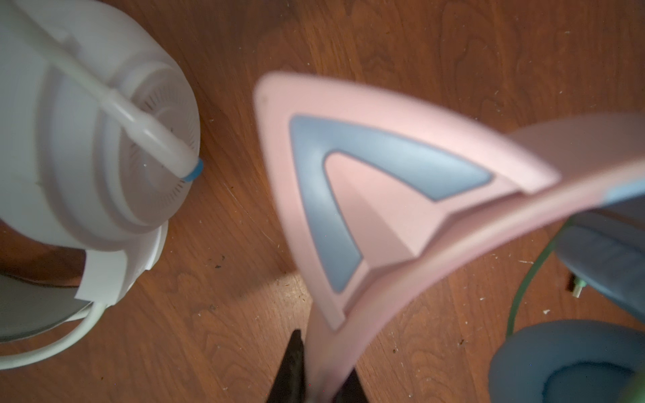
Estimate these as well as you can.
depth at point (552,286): 24 cm
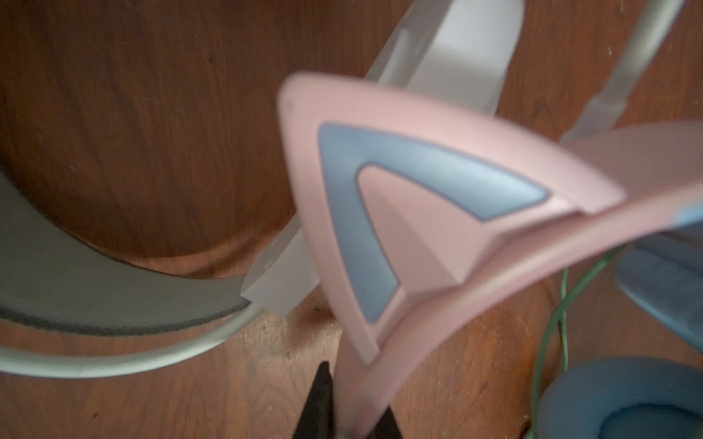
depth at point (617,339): 28 cm
